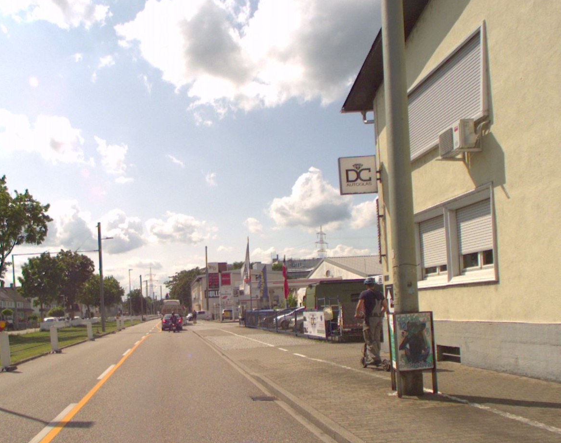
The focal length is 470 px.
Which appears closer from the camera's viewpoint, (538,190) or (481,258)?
(538,190)

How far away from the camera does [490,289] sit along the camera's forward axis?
995 centimetres

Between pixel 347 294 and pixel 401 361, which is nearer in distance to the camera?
pixel 401 361

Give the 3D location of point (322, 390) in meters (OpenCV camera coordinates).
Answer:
(0.68, 2.89, 8.19)

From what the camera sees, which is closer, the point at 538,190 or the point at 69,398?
the point at 69,398

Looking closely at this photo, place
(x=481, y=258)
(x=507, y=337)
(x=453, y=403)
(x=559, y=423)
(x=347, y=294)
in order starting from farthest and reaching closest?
(x=347, y=294)
(x=481, y=258)
(x=507, y=337)
(x=453, y=403)
(x=559, y=423)

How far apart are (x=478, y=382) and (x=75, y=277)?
2635 inches

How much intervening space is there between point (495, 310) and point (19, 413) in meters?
8.69

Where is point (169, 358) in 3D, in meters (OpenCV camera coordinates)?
(-3.66, 4.41, 14.66)

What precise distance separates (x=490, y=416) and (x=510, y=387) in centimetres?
207

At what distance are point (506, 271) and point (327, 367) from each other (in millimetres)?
4055

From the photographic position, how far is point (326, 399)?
24.5 ft

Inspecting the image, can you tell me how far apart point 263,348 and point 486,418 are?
11.9m

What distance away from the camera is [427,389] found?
7946 millimetres

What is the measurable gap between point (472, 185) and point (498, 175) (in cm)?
69

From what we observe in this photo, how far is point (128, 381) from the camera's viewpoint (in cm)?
962

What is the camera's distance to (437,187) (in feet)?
38.9

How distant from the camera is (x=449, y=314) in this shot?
11.2 meters

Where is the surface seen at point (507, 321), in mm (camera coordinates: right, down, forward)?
(3862, 1858, 9465)

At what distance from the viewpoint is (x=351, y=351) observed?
14837mm

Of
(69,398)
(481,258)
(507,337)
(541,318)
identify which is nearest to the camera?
(69,398)

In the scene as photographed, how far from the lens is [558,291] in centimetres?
851

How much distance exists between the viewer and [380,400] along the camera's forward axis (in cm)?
720
